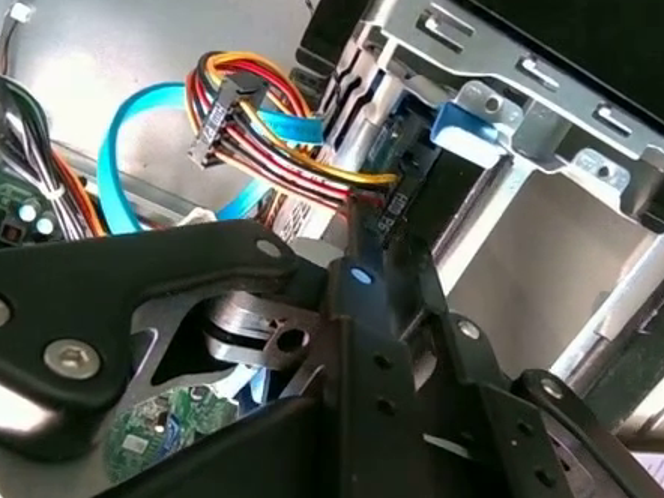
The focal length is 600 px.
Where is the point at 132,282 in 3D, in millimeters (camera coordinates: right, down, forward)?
(-29, 5, 86)

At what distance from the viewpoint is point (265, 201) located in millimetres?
255

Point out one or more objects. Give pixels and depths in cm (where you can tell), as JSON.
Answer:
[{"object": "disk", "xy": [413, 168], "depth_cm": 15.3}, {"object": "cage", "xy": [561, 128], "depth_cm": 14.9}, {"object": "light blue cable", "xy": [110, 173]}]

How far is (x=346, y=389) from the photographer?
0.082 meters

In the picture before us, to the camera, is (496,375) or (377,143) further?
(377,143)

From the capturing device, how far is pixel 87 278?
3.25 inches

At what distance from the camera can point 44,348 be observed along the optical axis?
6.9 cm

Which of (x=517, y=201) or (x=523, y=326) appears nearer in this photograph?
(x=523, y=326)

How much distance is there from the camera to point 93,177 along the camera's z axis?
0.302 m

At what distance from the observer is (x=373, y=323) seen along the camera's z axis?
0.105 meters

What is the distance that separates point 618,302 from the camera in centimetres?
15.9

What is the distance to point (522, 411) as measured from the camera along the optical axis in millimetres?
95

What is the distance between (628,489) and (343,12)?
0.103 meters

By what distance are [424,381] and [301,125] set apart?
0.101m

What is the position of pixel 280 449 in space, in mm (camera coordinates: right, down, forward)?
(-7, 26, 76)

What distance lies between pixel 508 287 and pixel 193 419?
201 millimetres

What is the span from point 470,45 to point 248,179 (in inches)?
7.86

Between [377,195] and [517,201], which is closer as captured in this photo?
[377,195]
